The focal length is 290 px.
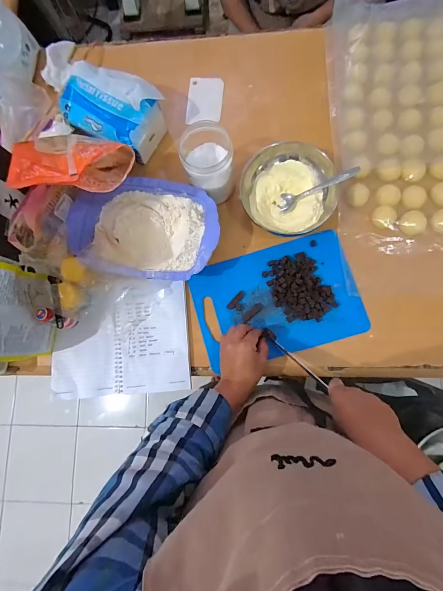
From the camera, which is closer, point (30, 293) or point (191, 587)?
point (191, 587)

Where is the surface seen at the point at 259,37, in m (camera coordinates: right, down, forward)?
(0.086, -0.592, 0.676)

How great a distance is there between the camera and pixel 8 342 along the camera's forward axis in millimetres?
477

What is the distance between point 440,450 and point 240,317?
2.106ft

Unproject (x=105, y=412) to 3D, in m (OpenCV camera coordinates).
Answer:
(-0.537, 0.541, 1.365)

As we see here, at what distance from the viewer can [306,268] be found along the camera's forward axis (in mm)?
541

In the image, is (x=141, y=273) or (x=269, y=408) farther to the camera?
(x=141, y=273)

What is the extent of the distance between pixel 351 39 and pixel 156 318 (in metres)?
0.686

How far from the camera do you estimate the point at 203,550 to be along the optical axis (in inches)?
7.53

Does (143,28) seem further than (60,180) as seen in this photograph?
Yes

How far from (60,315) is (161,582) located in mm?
435

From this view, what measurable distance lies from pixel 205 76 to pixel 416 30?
43.2cm

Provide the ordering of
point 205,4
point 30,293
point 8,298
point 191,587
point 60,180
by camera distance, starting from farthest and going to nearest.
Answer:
1. point 205,4
2. point 30,293
3. point 8,298
4. point 60,180
5. point 191,587

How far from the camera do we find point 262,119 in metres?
0.613

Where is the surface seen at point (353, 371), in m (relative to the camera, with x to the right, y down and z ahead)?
(0.234, 0.134, 0.524)

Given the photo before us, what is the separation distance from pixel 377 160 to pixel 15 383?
5.268 ft

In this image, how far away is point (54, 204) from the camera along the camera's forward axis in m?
0.501

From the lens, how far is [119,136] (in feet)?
1.837

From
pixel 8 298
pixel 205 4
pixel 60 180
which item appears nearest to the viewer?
pixel 60 180

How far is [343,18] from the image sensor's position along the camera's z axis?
600 millimetres

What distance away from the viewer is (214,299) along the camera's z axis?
0.564 m

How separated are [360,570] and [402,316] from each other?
0.505 m

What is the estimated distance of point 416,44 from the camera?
591 millimetres
